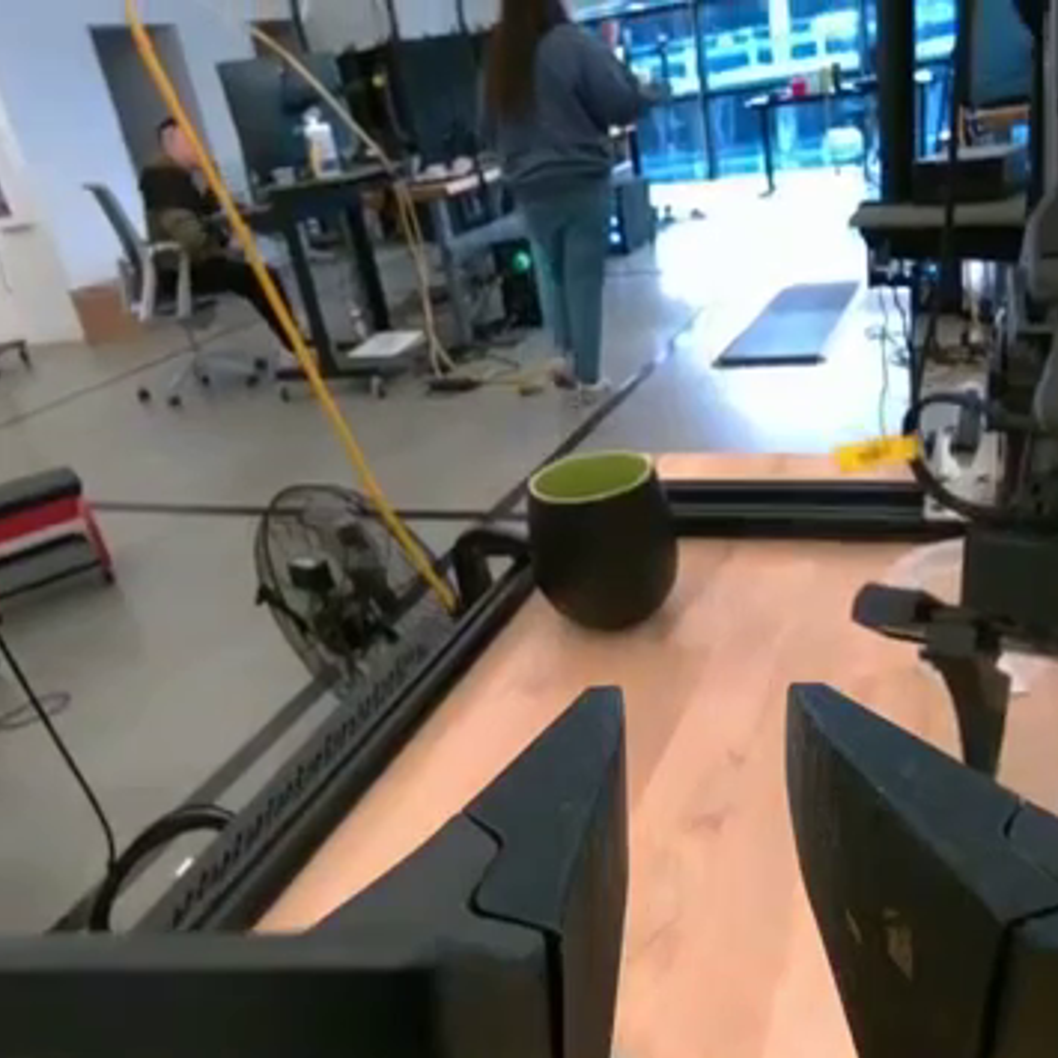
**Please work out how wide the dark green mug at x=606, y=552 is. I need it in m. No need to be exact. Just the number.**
0.09

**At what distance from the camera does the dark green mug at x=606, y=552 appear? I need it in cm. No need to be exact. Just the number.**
63

